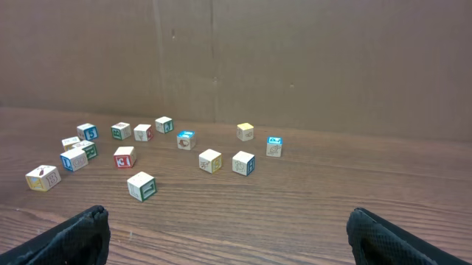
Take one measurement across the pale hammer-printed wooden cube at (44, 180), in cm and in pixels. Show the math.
True size: about 3.9 cm
Opposite edges: (37, 168), (49, 188)
Apparent size = sqrt((49 - 37)^2 + (188 - 168)^2) = 23 px
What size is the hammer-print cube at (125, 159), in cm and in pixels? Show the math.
True size: about 4.0 cm
Opposite edges: (125, 146), (125, 168)
Apparent size = 168 - 146 = 22 px
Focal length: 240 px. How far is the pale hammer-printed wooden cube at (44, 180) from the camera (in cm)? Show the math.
Depth = focal length * true size / apparent size = 240 * 3.9 / 23 = 40.7 cm
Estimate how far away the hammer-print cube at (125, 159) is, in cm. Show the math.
Depth = focal length * true size / apparent size = 240 * 4.0 / 22 = 43.6 cm
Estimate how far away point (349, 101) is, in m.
0.57
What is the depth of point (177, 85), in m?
0.64
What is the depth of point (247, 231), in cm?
31.9
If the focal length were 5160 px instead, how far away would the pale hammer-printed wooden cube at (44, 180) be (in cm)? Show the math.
Depth = focal length * true size / apparent size = 5160 * 3.9 / 23 = 875.0 cm
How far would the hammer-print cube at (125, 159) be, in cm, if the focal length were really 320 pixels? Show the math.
Depth = focal length * true size / apparent size = 320 * 4.0 / 22 = 58.2 cm
